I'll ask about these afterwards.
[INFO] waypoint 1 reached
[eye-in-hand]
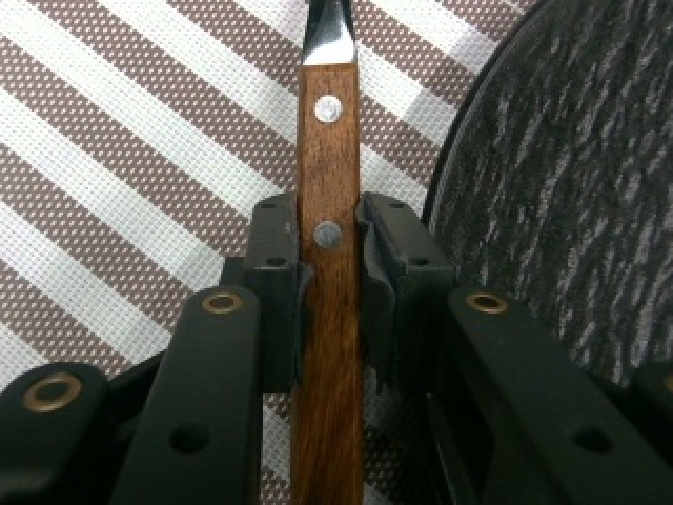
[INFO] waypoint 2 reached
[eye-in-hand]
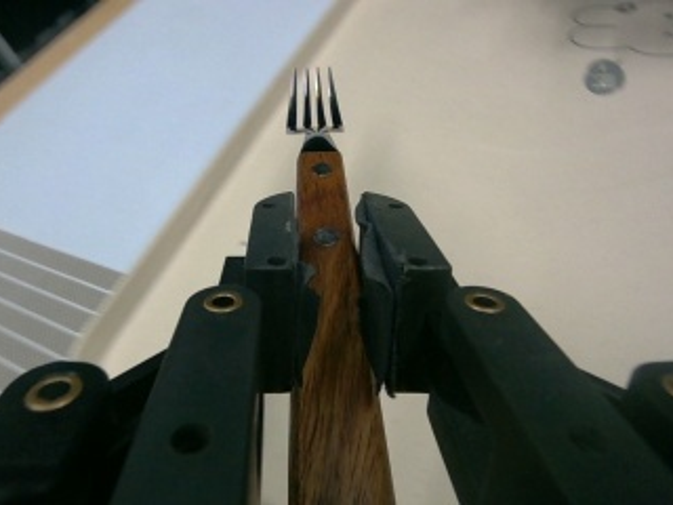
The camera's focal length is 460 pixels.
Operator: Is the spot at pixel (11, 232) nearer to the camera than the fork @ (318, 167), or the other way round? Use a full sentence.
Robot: Of the two, the fork @ (318, 167) and the spot at pixel (11, 232), the one nearest the camera is the fork @ (318, 167).
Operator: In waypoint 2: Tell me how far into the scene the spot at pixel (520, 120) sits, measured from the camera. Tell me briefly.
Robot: The spot at pixel (520, 120) sits 9.6 in from the camera.
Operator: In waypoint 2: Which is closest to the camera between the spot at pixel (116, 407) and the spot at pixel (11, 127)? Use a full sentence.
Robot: In the depth comparison of the spot at pixel (116, 407) and the spot at pixel (11, 127), the closer one is the spot at pixel (116, 407).
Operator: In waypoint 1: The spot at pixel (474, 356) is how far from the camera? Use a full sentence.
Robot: Relative to the camera, the spot at pixel (474, 356) sits at a depth of 2.6 in.
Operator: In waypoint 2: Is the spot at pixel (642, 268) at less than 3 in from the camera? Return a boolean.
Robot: false
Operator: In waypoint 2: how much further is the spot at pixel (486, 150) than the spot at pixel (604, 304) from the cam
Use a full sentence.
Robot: The difference in camera distance, the spot at pixel (486, 150) minus the spot at pixel (604, 304), is 2.3 in.
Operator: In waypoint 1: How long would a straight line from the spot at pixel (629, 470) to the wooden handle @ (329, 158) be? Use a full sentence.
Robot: As the crow flies, the spot at pixel (629, 470) to the wooden handle @ (329, 158) is 2.9 in.
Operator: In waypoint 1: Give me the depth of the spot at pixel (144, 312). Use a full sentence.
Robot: The range from the camera to the spot at pixel (144, 312) is 4.3 in.
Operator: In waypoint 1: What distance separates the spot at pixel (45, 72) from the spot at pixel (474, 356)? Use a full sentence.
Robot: Measured point to point, the spot at pixel (45, 72) and the spot at pixel (474, 356) are 4.9 in apart.
